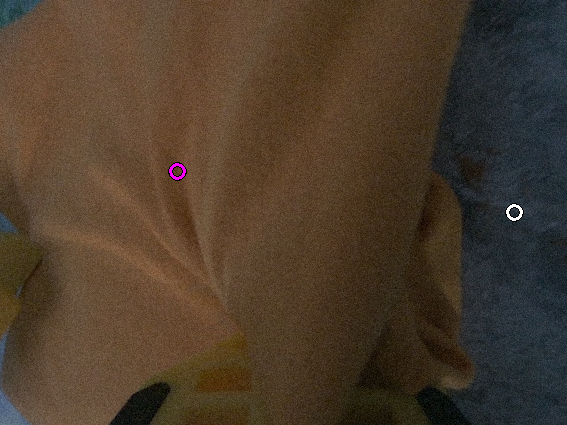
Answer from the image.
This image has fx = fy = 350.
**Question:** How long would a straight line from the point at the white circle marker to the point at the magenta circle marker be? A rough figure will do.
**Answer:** ~92 mm

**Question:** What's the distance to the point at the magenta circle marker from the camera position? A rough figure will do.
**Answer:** ~111 mm

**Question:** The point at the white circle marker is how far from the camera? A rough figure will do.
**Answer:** ~66 mm

